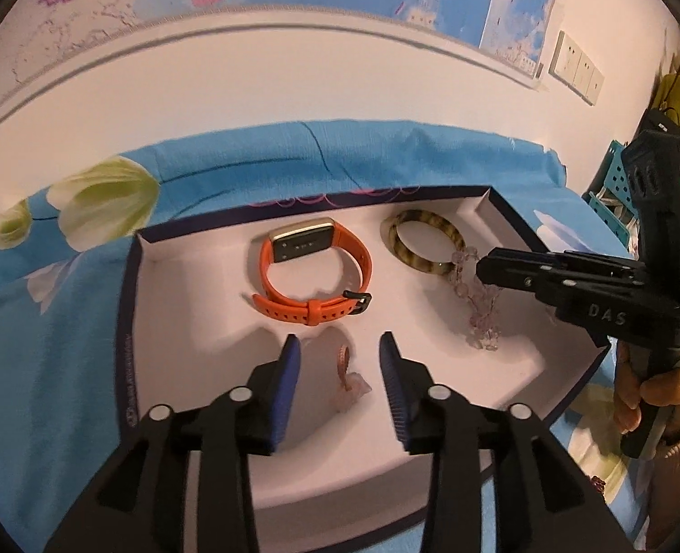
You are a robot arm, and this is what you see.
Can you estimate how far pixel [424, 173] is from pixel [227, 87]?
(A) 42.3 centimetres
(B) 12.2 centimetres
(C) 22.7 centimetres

(C) 22.7 centimetres

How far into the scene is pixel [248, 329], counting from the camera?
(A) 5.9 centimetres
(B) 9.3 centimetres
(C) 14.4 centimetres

(C) 14.4 centimetres

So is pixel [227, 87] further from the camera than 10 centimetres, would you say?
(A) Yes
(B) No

(A) Yes

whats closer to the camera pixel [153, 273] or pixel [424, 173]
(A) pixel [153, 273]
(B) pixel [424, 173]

(A) pixel [153, 273]

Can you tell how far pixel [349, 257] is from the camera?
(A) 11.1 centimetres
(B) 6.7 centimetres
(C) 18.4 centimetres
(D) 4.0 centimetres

(C) 18.4 centimetres

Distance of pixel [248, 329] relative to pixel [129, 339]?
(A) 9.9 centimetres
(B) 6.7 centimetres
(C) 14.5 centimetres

(B) 6.7 centimetres

